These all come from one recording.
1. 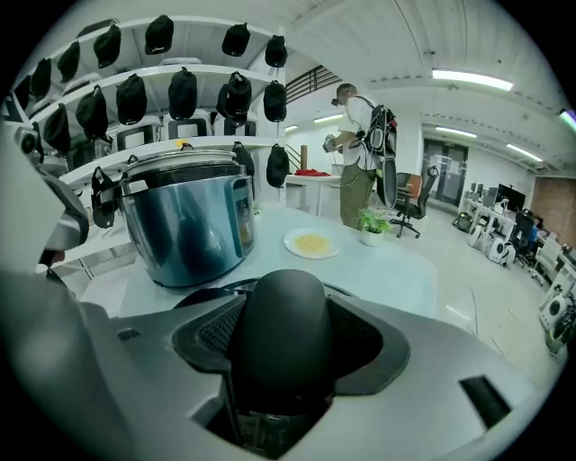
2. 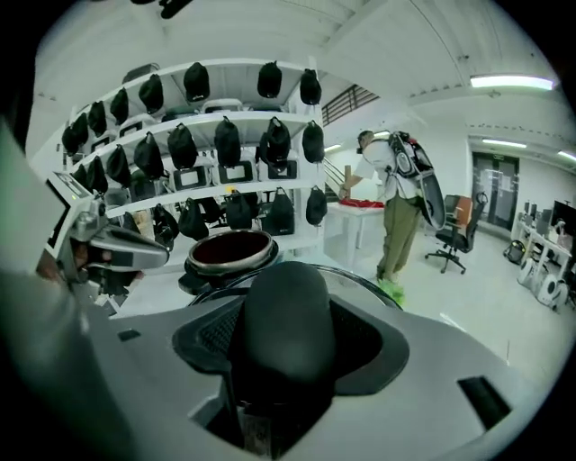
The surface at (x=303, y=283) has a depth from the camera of 103 millimeters.
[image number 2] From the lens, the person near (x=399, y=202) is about 866 millimeters away.
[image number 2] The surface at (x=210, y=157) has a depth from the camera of 1135 millimeters.
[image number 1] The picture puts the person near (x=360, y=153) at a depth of 940 millimeters.
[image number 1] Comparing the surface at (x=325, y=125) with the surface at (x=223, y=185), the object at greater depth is the surface at (x=325, y=125).
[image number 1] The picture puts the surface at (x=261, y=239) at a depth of 369 millimeters.
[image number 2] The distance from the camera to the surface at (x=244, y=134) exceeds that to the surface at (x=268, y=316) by 808 millimeters.
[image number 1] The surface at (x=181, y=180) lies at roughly 134 millimeters from the camera.
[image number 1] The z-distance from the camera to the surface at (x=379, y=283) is 213 millimeters.
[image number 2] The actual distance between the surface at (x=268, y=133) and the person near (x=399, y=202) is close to 1057 millimeters.
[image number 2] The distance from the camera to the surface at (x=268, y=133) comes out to 646 millimeters.
